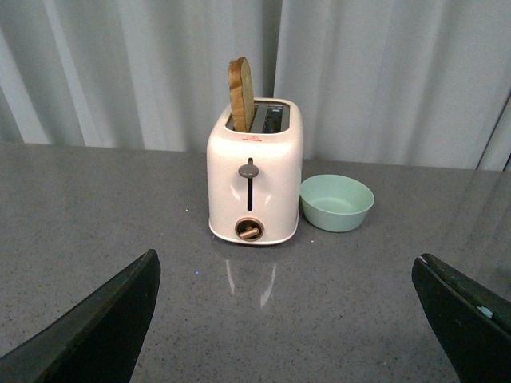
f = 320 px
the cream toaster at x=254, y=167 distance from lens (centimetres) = 37.4
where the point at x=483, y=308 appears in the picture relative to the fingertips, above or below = below
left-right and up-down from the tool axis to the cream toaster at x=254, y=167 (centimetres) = left: 0.9; down: 8.8
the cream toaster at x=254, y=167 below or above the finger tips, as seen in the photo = above
